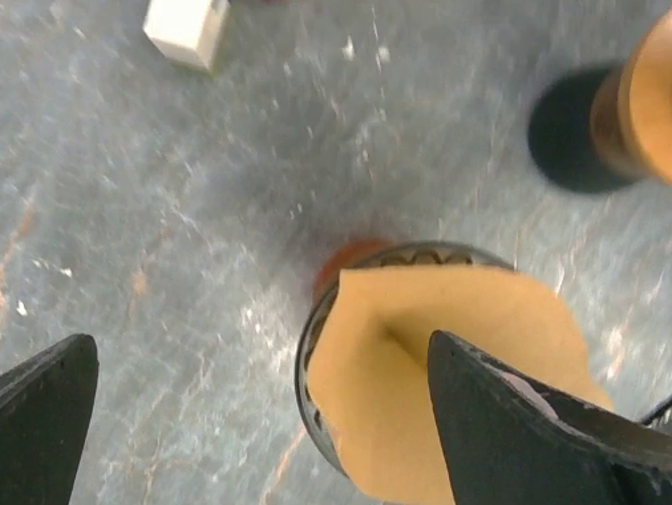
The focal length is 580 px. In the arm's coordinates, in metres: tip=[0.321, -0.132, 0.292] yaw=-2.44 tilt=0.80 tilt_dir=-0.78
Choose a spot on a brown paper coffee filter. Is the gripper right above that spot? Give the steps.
Brown paper coffee filter: at (400, 303)
Where the gripper would land: (295, 264)
Gap right in the image ≈ 0.048 m
Gap up in the image ≈ 0.000 m
Image right, in the arm's axes = (cos(yaw), sin(yaw)) = (cos(-2.44), sin(-2.44)) = (-0.764, -0.645)
Image up, in the arm's axes = (-sin(yaw), cos(yaw)) = (0.645, -0.764)
Move = gap right * image right + gap up * image up = 0.048 * (-0.764, -0.645) + 0.000 * (0.645, -0.764) = (-0.037, -0.031) m
New position = tip + move = (0.321, -0.132) + (-0.037, -0.031) = (0.284, -0.163) m
Distance to move = sqrt((-0.037)^2 + (-0.031)^2) = 0.048 m
Lined up (within 0.02 m)? 0.048 >= 0.02, so no
